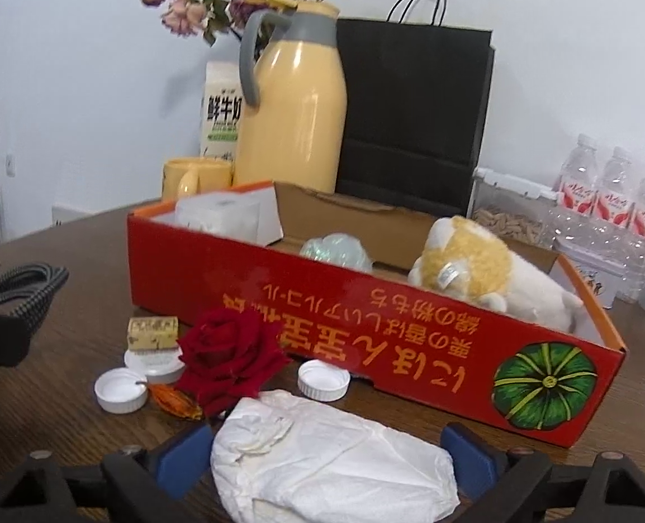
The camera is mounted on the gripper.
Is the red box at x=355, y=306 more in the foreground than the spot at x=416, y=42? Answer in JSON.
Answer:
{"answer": true}
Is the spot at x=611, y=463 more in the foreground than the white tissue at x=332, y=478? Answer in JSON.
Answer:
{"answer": true}
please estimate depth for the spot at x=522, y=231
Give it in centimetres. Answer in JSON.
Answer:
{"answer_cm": 50.3}
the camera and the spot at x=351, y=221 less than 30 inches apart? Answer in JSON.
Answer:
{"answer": true}
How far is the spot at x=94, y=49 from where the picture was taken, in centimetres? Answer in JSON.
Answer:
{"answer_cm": 94.6}
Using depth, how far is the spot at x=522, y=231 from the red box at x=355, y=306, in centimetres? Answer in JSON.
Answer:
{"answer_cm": 37.6}
